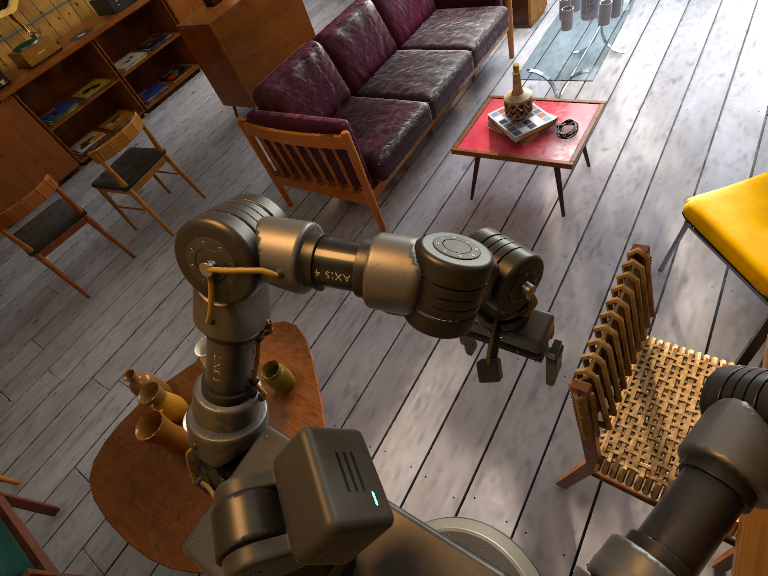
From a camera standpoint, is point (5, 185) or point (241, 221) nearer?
point (241, 221)

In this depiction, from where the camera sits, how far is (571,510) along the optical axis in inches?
60.13

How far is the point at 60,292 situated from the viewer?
127.15 inches

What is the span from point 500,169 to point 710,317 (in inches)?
54.34

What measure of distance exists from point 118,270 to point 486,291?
3414mm

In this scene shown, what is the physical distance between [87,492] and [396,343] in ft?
5.433

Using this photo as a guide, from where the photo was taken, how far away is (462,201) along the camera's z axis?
2607 mm

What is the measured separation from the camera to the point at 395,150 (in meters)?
2.432

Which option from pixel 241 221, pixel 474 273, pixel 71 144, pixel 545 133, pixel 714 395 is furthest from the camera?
pixel 71 144

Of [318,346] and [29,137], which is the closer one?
[318,346]

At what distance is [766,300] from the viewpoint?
4.738ft

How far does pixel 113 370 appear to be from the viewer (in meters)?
2.584

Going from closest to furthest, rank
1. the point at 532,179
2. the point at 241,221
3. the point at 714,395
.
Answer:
the point at 241,221 → the point at 714,395 → the point at 532,179

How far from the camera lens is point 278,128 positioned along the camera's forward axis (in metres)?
2.458

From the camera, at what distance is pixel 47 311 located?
10.274 ft

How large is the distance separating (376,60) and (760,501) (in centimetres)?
302.3

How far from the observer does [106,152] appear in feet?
9.048

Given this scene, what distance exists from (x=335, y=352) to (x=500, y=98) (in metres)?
1.671

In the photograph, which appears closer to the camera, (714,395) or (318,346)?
(714,395)

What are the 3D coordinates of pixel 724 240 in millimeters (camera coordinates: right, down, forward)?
(1163, -162, 1507)

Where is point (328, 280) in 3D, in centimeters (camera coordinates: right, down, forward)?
(-5.6, -0.8, 44.4)

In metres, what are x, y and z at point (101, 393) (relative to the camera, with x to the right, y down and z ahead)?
(-1.600, 0.598, 2.499)

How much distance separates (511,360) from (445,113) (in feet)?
6.720
